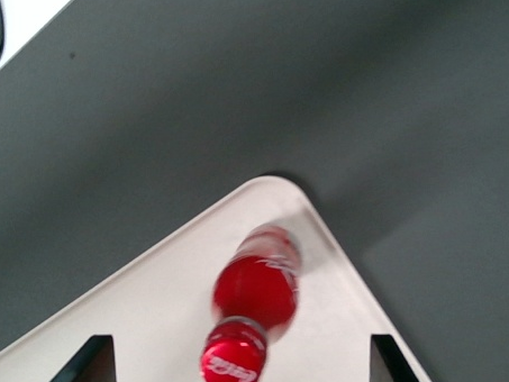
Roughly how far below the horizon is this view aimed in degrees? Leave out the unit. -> 82
